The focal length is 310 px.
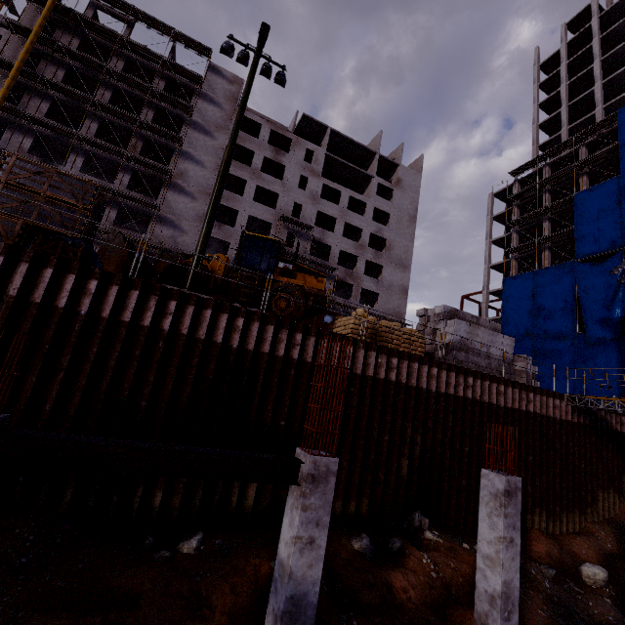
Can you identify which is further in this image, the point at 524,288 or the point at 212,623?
the point at 524,288

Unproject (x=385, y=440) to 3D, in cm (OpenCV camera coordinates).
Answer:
(260, 460, 1119)

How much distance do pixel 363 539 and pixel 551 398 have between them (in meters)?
12.2

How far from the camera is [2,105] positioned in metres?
26.1

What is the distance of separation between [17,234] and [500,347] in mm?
18943

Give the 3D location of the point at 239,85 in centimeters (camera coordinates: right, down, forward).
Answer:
(-877, -2738, 3769)

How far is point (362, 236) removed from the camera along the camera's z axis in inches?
1645

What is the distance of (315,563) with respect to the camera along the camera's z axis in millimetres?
5203

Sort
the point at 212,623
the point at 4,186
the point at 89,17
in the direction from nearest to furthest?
the point at 212,623 < the point at 4,186 < the point at 89,17

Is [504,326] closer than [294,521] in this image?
No

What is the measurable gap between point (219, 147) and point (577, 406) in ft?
128

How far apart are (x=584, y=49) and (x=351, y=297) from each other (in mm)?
49538

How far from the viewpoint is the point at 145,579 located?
633cm

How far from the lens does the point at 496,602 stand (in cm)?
670

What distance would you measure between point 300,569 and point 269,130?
141 feet

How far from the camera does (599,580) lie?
11031mm

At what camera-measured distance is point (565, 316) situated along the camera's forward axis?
32.4 meters

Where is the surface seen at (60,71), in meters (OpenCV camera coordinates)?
(-24.31, -23.18, 30.09)

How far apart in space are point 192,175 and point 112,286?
1179 inches

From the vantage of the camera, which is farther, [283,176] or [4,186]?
[283,176]

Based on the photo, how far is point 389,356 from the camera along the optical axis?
12.0 m

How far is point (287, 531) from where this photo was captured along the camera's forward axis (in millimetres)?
5410

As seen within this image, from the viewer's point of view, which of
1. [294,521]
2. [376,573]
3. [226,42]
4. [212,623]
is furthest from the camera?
[226,42]
